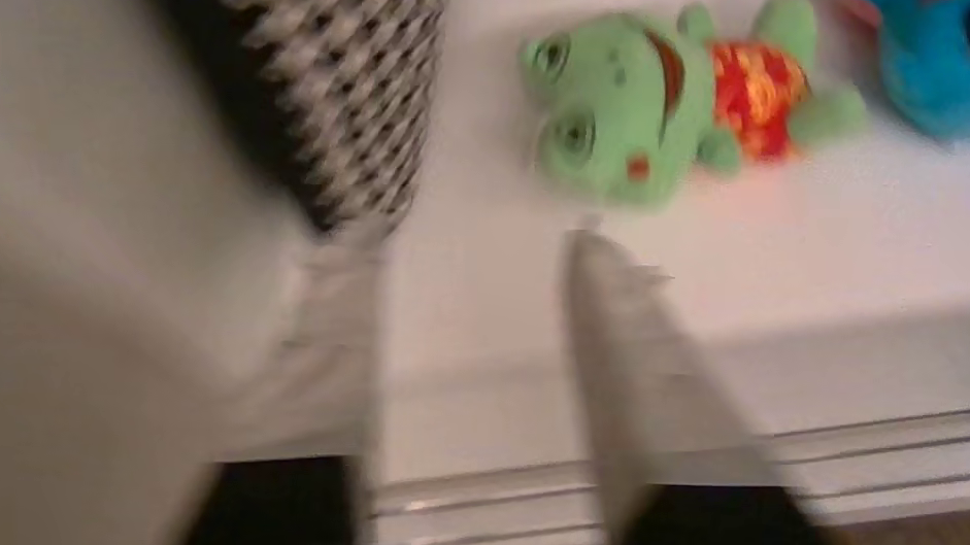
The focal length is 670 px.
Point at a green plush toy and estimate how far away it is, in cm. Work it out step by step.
Pixel: (670, 97)
Edges: (661, 20), (716, 172)
Apparent size = sqrt((716 - 661)^2 + (172 - 20)^2) = 162 px
Physical size: about 8.9 cm
Depth = focal length * physical size / apparent size = 670 * 8.9 / 162 = 36.8 cm
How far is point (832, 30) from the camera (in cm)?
44.7
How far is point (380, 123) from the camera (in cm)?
32.6
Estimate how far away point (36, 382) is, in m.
0.207
